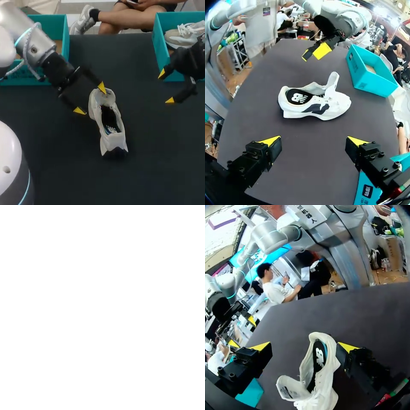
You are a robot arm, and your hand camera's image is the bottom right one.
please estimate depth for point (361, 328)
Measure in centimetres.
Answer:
27.1 cm
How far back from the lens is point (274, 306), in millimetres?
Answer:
949 mm
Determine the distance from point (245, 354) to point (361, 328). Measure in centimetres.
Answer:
32.4 cm
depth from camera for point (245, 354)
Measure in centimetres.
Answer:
5.9 cm
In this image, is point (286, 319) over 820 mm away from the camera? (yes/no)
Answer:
No
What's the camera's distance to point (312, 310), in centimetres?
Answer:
50.4 cm
